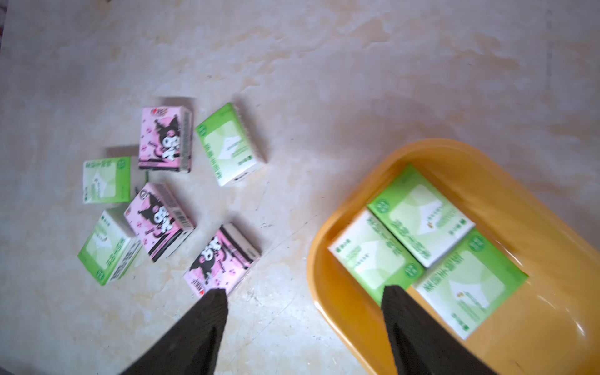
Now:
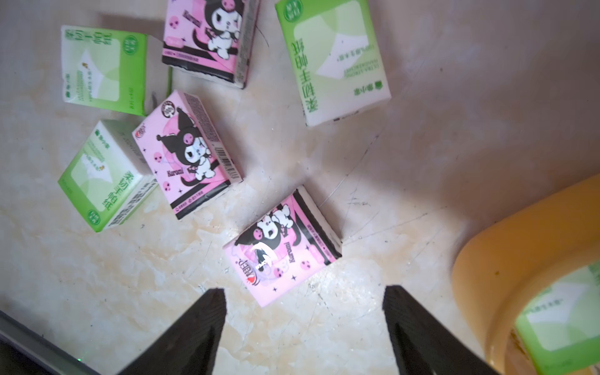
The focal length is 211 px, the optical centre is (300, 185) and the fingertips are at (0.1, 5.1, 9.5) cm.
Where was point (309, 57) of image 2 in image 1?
[213, 151]
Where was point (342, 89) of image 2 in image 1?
[232, 163]
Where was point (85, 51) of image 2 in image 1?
[96, 172]
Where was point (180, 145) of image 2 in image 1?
[151, 214]
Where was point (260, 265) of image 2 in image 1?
[206, 280]
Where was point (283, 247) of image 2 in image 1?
[217, 264]
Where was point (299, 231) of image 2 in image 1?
[225, 250]
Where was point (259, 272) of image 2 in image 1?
[206, 286]
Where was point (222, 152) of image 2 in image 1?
[178, 213]
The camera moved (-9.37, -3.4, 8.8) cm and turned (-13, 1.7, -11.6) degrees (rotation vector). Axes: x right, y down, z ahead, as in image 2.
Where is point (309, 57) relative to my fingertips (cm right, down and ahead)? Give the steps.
Same point in image 1: (213, 151)
Lens distortion: small
Corrected for the turn = (213, 151) rotated by (13, -1.7, 11.6) degrees = (213, 79)
Parallax in x = 213 - 309 = -96 px
Pixels from centre = 213 - 300 = -87 px
Depth = (focal length * move right - pixels from centre * move ahead) / parallax = (211 * (-9.37) - (-87) * 8.8) / (-96) = (-1977.07 - (-765.6)) / (-96) = -1211.47 / (-96) = 12.6 cm
Right of the camera ~ 0.6 cm
Down from the camera ~ -7.1 cm
From the fingertips = (right, down, depth) - fingertips = (0.6, -7.1, 12.6) - (0.1, 5.1, 9.5) = (0.5, -12.2, 3.1) cm
Would the fingertips close on that exact spot? no
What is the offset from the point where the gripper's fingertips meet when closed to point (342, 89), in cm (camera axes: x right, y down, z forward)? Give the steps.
Same point in image 1: (232, 163)
Lens distortion: small
Corrected for the turn = (232, 163) rotated by (13, -1.7, 11.6) degrees = (232, 97)
Parallax in x = 232 - 342 = -110 px
Pixels from centre = 232 - 300 = -68 px
Depth = (focal length * move right - pixels from centre * move ahead) / parallax = (211 * (-9.37) - (-68) * 8.8) / (-110) = (-1977.07 - (-598.4)) / (-110) = -1378.67 / (-110) = 12.5 cm
Right of the camera ~ 2.5 cm
Down from the camera ~ -5.3 cm
From the fingertips = (right, down, depth) - fingertips = (2.5, -5.3, 12.5) - (0.1, 5.1, 9.5) = (2.4, -10.4, 3.0) cm
Would the fingertips close on that exact spot? no
